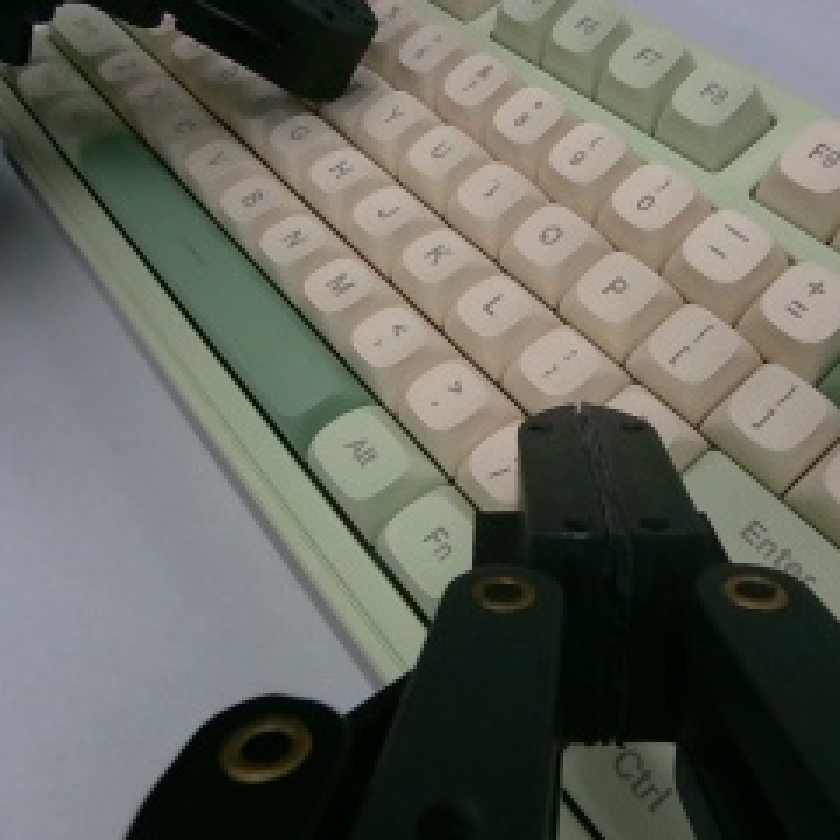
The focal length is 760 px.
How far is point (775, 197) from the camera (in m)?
0.150
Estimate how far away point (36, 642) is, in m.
0.158
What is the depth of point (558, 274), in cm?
15.0
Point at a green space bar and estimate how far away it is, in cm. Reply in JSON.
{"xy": [285, 365], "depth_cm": 15.1}
